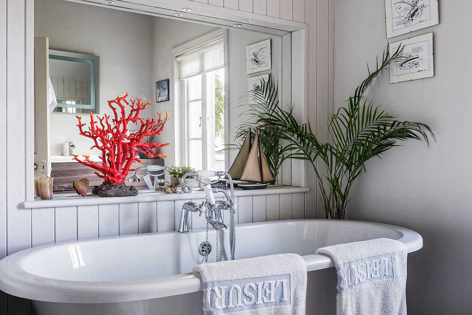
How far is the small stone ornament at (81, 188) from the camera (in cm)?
202.5
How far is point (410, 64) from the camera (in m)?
2.187
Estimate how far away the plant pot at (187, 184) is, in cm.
235.5
